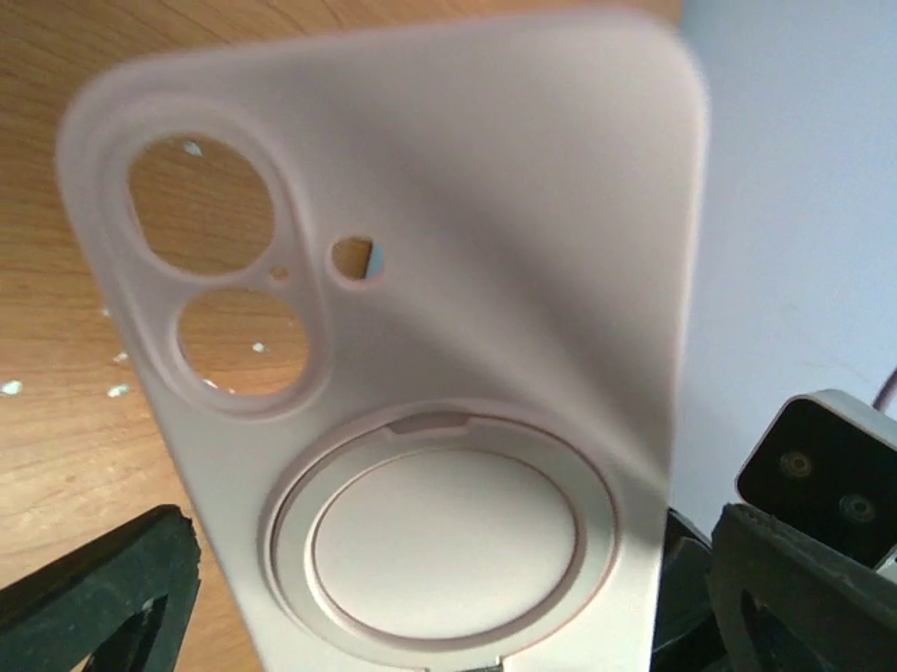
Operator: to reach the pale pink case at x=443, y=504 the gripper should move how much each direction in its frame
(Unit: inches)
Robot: left 0.1, up 0.5, back 0.2
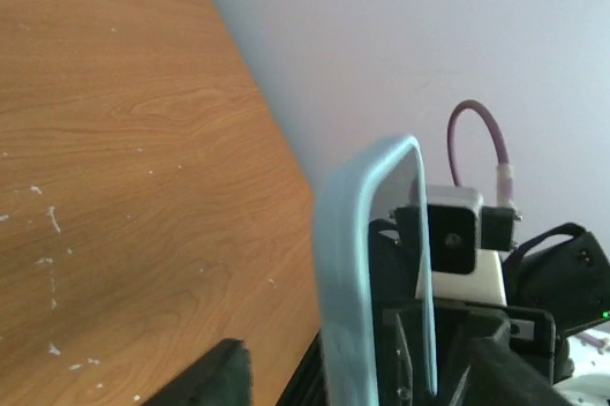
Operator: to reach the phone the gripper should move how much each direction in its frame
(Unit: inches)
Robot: left 0.1, up 1.3, forward 0.1
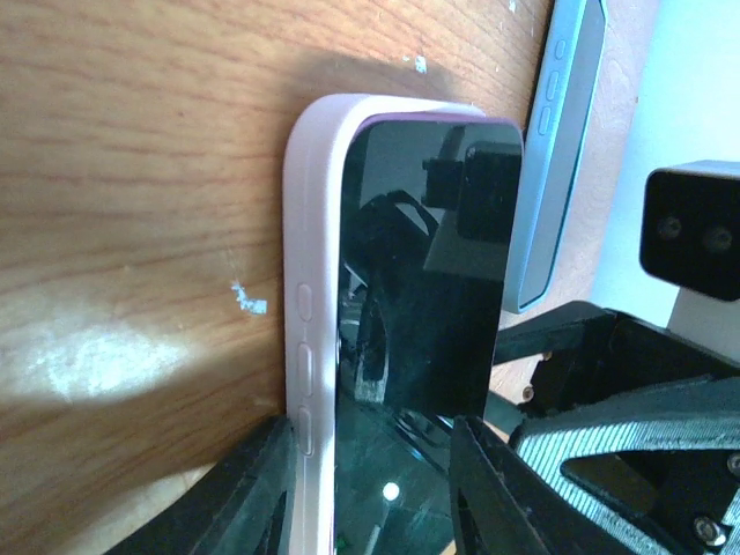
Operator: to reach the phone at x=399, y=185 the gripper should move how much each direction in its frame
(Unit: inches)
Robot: right 0.2, up 2.0, forward 0.5
